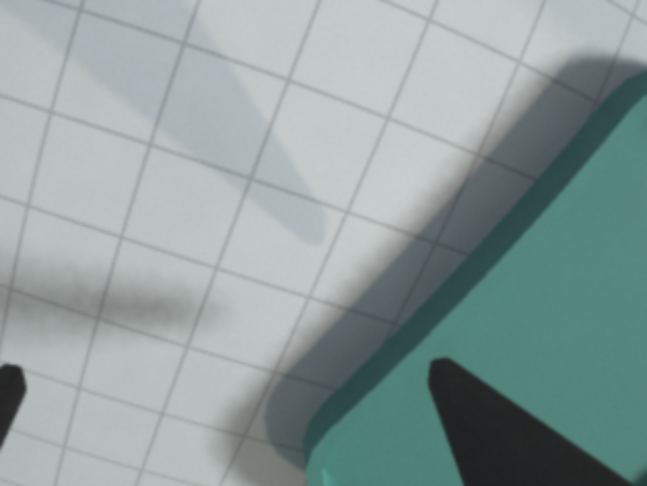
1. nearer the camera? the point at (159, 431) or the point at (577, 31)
the point at (577, 31)
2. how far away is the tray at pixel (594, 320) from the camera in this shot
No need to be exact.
approx. 176 millimetres
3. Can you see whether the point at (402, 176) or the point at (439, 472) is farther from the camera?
the point at (439, 472)
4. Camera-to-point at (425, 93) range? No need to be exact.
approx. 146 millimetres
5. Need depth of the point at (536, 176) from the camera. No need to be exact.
approx. 158 millimetres
